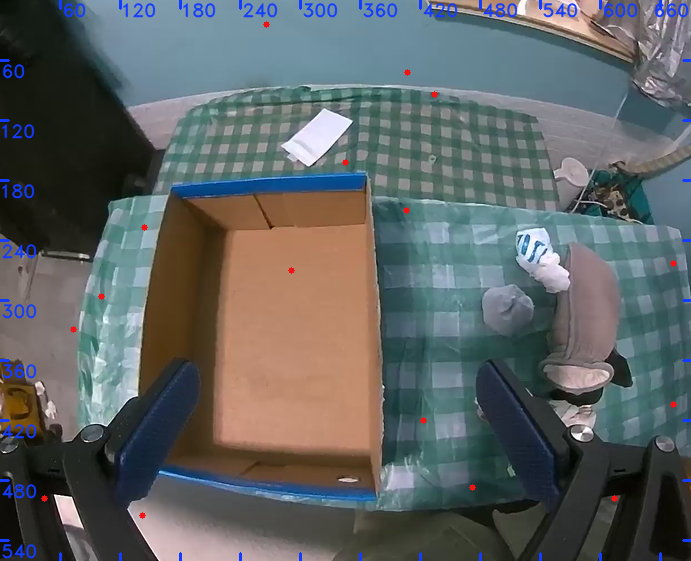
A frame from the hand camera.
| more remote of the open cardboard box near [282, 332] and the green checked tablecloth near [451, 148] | the green checked tablecloth |
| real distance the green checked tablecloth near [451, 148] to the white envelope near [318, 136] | 37.5 centimeters |
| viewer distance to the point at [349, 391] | 37.3 centimeters |
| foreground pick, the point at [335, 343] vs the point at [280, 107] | the point at [335, 343] |
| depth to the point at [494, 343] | 38.5 centimeters |
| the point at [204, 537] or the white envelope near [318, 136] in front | the point at [204, 537] |
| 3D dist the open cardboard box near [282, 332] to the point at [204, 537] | 58.9 centimeters |
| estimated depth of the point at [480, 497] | 32.4 centimeters |
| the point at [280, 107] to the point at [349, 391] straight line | 88.1 centimeters |
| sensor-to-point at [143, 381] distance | 28.2 centimeters |
